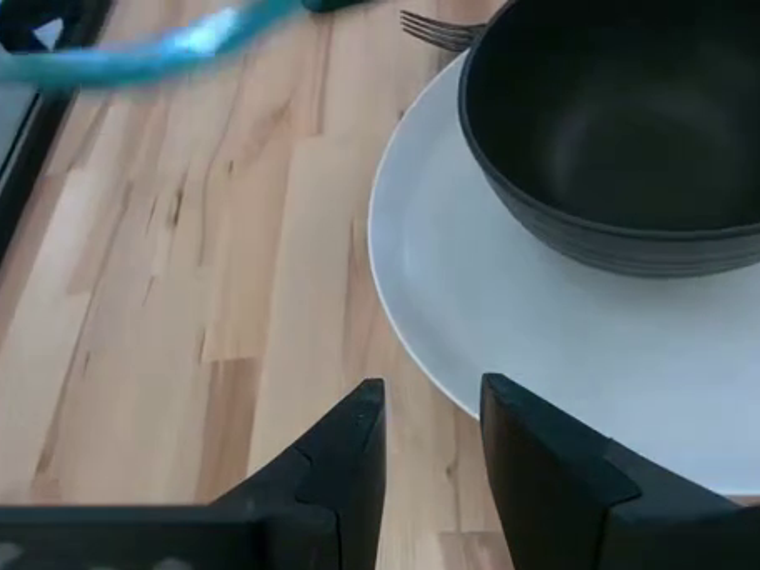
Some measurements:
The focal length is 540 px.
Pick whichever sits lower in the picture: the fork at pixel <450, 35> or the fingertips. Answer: The fingertips
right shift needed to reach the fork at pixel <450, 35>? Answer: Yes
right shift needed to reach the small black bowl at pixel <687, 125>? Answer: Yes
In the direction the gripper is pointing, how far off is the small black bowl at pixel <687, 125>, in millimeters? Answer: 159 millimeters
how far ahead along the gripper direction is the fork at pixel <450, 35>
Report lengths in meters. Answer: 0.288 meters
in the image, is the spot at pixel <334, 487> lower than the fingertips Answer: Yes
